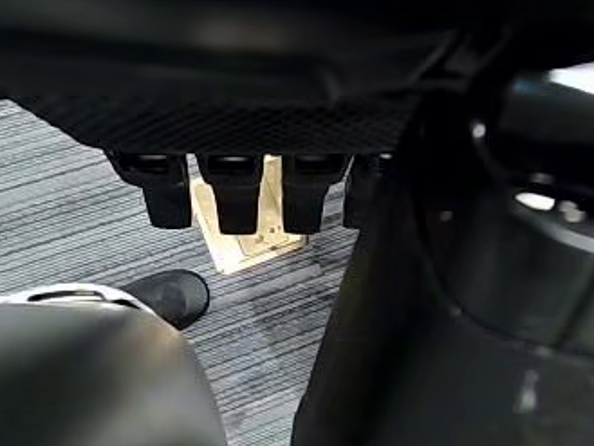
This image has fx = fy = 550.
<question>I'm wondering how far the point at column 351, row 318 is from the point at column 215, row 291. [m] Number only.</question>
<answer>0.576</answer>
<question>What's the z-distance of the point at column 215, row 291 from the camera? [m] Number only.</question>
<answer>0.624</answer>
<question>Would you say the point at column 356, row 17 or the point at column 233, row 333 is farther from the camera?</question>
<answer>point at column 233, row 333</answer>
<question>Estimate depth: the point at column 266, row 17. [m] Number only.</question>
<answer>0.053</answer>
